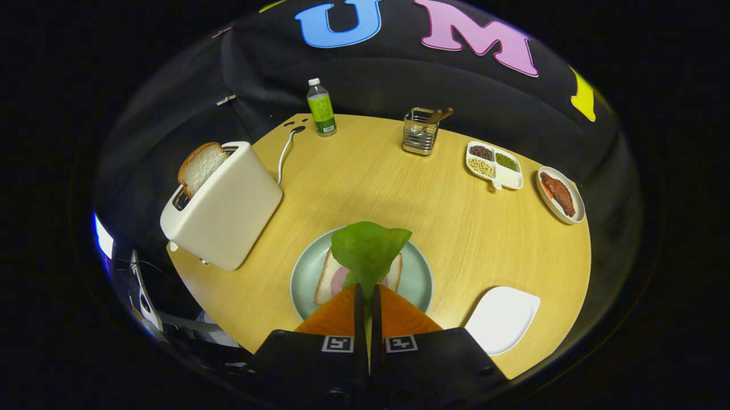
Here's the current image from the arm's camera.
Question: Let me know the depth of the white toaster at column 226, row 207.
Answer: 22.7 cm

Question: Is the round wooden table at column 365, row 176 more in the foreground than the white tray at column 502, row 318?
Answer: no

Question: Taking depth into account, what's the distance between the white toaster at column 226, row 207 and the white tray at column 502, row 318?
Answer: 48.1 cm

